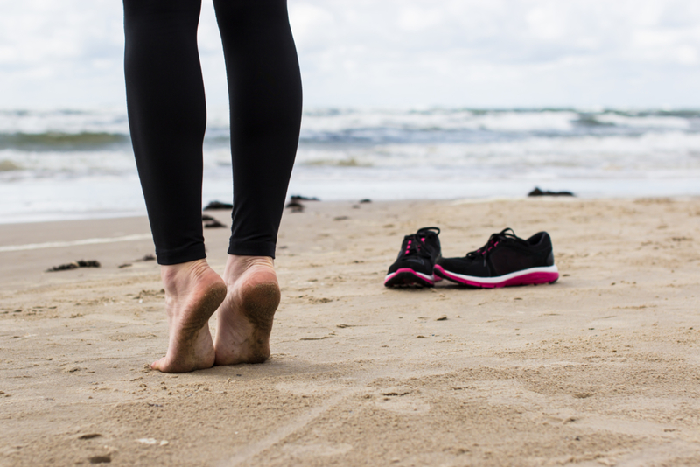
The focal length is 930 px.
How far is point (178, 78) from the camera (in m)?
1.24
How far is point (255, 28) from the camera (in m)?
1.30
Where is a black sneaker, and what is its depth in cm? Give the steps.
Location: (503, 262)
Edges: (435, 271), (553, 256)
Size in pixels = √((553 - 435)² + (271 - 256)²) = 119 px
Actual size ≈ 25.0 cm
Depth = focal length × actual size / size in pixels = 930 × 25.0 / 119 = 195.4 cm
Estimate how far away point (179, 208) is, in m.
1.25
